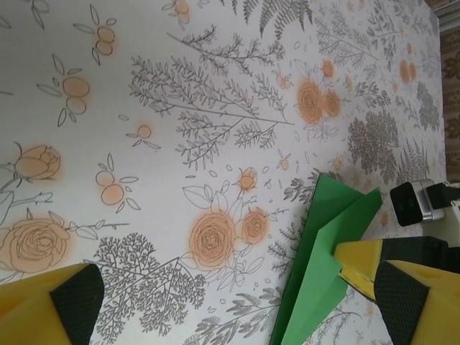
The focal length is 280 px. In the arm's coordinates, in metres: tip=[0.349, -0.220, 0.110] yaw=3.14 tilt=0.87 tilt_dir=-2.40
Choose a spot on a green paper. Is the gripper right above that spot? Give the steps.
Green paper: pixel (323, 244)
Spot straight below the gripper: (133, 243)
Gap right in the image ≈ 0.166 m
Gap up in the image ≈ -0.017 m
Image right, in the arm's axes = (cos(yaw), sin(yaw)) = (cos(3.14), sin(3.14)) = (-1.000, 0.002)
Image up, in the arm's axes = (-sin(yaw), cos(yaw)) = (-0.002, -1.000)
Move = gap right * image right + gap up * image up = 0.166 * (-1.000, 0.002) + (-0.017) * (-0.002, -1.000) = (-0.166, 0.017) m
Target = tip + move = (0.349, -0.220) + (-0.166, 0.017) = (0.183, -0.203) m
Distance to move = sqrt((-0.166)^2 + 0.017^2) = 0.167 m
Lined up (within 0.02 m)? 0.167 >= 0.02, so no
